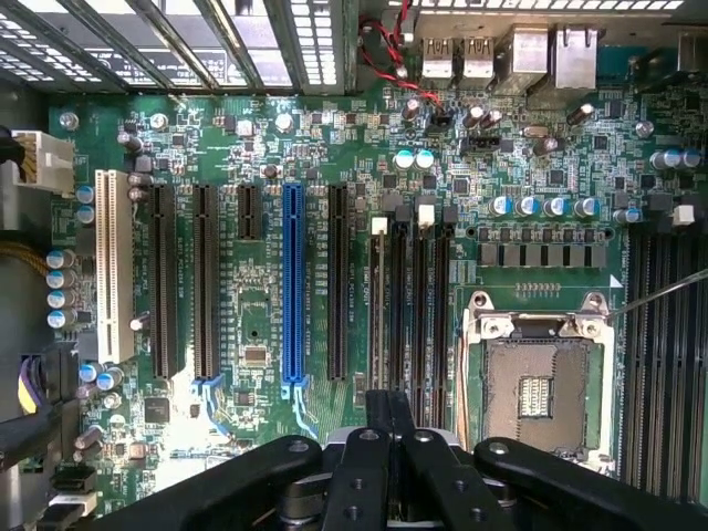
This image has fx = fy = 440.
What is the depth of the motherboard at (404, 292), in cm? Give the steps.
Real size ≈ 26.6 cm
Edge pixels: (65, 305), (626, 284)
Size in the image = √((626 - 65)² + (305 - 284)²) = 561 px
Distance from the camera = focal length · real size / size in the image = 440 · 26.6 / 561 = 20.9 cm
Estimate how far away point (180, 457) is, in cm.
20.9
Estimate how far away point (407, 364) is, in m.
0.206
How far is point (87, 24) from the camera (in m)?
0.141
